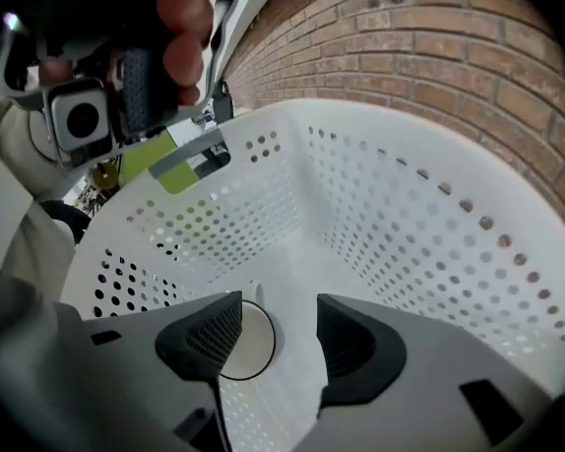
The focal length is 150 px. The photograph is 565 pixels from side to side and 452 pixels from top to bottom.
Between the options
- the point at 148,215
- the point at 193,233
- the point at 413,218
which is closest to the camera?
the point at 413,218

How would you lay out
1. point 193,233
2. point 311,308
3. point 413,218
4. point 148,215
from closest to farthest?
point 413,218
point 148,215
point 193,233
point 311,308

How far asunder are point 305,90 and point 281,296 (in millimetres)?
886

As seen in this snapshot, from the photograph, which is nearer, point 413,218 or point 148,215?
point 413,218

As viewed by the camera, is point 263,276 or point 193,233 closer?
point 193,233

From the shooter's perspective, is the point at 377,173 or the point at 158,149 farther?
the point at 158,149

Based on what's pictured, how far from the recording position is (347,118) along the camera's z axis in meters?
0.098

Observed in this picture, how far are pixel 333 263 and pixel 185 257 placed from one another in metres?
0.236

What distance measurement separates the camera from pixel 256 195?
0.192m

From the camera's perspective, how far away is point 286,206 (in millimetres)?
230

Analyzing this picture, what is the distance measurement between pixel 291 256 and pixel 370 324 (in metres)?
0.212

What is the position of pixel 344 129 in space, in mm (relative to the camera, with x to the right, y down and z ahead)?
(52, -80, 106)

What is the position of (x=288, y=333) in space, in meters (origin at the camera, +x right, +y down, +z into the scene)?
(0.011, 0.169, 0.208)

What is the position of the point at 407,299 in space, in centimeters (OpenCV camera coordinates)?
(13.5, 8.0, 12.7)

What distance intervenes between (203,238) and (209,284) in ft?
0.360

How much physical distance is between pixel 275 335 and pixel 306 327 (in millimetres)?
51

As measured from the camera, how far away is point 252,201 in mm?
196

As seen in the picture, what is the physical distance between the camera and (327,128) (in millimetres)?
120

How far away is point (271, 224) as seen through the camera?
23.9cm

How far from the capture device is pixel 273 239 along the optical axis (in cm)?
27.0

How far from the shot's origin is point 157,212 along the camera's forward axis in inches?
5.44

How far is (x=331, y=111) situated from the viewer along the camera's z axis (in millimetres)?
106

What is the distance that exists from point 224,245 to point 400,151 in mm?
230
